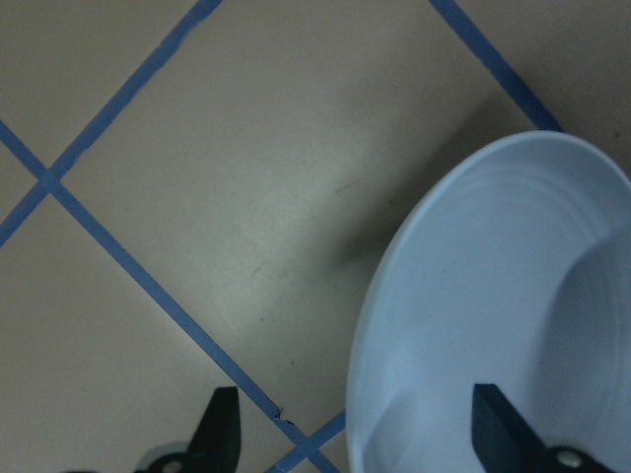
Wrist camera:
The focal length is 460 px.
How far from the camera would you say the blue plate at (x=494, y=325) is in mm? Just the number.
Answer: 237
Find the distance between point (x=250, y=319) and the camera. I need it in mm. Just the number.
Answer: 275
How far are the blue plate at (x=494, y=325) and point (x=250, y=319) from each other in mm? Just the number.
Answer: 138
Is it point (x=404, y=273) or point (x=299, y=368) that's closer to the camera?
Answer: point (x=404, y=273)
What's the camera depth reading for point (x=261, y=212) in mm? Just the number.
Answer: 262
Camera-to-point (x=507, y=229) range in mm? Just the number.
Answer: 224
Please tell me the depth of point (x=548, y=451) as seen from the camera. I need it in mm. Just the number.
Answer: 109
